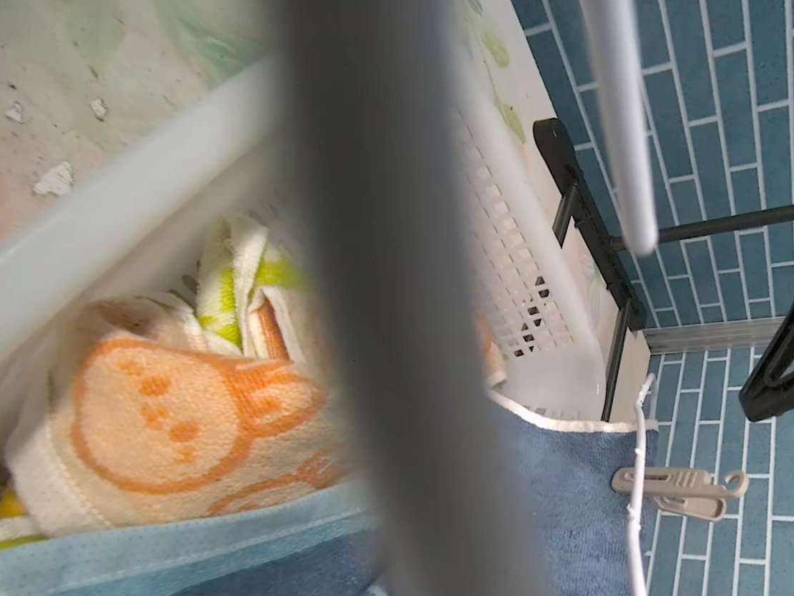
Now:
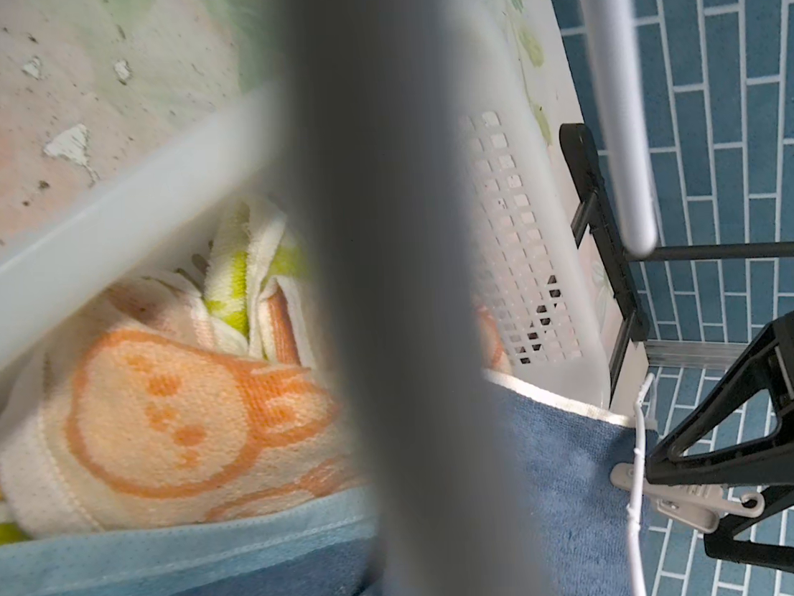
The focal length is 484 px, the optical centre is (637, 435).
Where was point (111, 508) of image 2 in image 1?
[120, 506]
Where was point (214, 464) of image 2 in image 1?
[210, 458]
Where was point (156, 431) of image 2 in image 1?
[152, 430]
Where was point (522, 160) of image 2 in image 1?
[487, 150]
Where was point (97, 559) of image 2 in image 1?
[112, 554]
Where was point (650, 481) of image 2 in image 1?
moved
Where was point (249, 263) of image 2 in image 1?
[235, 277]
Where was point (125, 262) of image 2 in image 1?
[98, 263]
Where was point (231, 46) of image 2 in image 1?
[198, 75]
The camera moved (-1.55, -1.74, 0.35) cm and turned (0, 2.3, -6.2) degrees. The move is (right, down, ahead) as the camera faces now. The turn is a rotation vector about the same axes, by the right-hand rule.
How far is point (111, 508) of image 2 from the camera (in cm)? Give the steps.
Same point in image 1: (120, 506)
Lens distortion: small
With the camera's turn undone = (120, 506) rotated by (0, -2.3, 6.2) degrees = (72, 449)
Disparity in y = 449 - 508 = -59 px
Pixels from centre = 449 - 435 = 14 px
Depth = (focal length · move down - pixels from centre · move ahead) / disparity = (484 · (-1.74) - 14 · 0.35) / (-59) = (-842.16 - 4.9) / (-59) = -847.06 / (-59) = 14.4 cm
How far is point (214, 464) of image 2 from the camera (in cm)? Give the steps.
Same point in image 1: (210, 458)
Lens distortion: small
With the camera's turn undone = (210, 458) rotated by (0, -2.3, 6.2) degrees = (174, 410)
Disparity in y = 410 - 464 = -54 px
Pixels from centre = 410 - 435 = -25 px
Depth = (focal length · move down - pixels from centre · move ahead) / disparity = (484 · (-1.74) - (-25) · 0.35) / (-54) = (-842.16 - (-8.75)) / (-54) = -833.41 / (-54) = 15.4 cm
